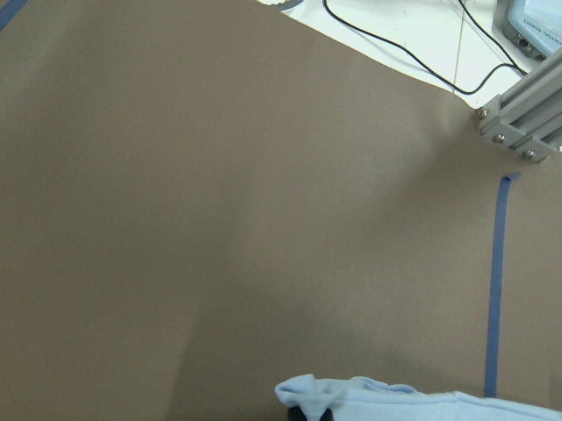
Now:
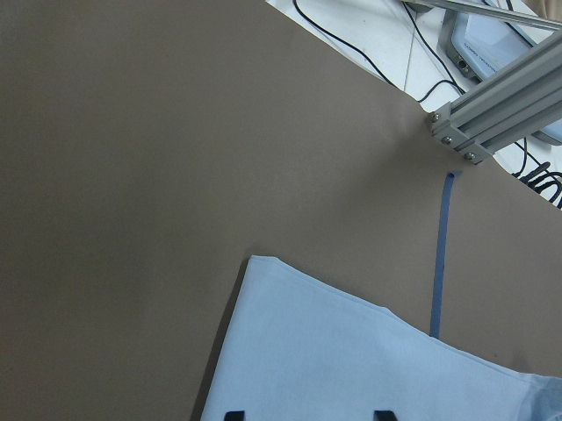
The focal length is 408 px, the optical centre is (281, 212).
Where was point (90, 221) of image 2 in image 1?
[99, 270]
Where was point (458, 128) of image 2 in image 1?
[511, 124]
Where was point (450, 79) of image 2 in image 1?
[509, 62]
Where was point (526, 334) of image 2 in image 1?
out of view
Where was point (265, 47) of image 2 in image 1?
[281, 63]
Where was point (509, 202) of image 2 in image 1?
out of view
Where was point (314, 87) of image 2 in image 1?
[338, 98]
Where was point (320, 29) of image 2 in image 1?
[355, 28]
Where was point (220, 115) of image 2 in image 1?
[233, 143]
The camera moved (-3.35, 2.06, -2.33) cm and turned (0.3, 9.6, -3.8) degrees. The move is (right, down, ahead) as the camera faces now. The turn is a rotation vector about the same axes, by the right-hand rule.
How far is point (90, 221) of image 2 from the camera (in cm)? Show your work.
Match in image 1: (99, 270)
Lens distortion: small
Without the rotation = (99, 270) rotated by (-0.3, -9.6, 3.8) degrees = (5, 262)
Parallax in x = 5 - 90 = -85 px
Pixels from centre = 5 - 281 = -276 px
Depth = (focal length * move right - pixels from centre * move ahead) / parallax = (408 * (-3.35) - (-276) * (-2.33)) / (-85) = (-1366.8 - 643.08) / (-85) = -2009.88 / (-85) = 23.6 cm
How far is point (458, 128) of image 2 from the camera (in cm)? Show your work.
Match in image 1: (511, 124)
Lens distortion: small
Without the rotation = (511, 124) rotated by (-0.3, -9.6, 3.8) degrees = (433, 145)
Parallax in x = 433 - 458 = -25 px
Pixels from centre = 433 - 281 = 152 px
Depth = (focal length * move right - pixels from centre * move ahead) / parallax = (408 * (-3.35) - 152 * (-2.33)) / (-25) = (-1366.8 - (-354.16)) / (-25) = -1012.64 / (-25) = 40.5 cm
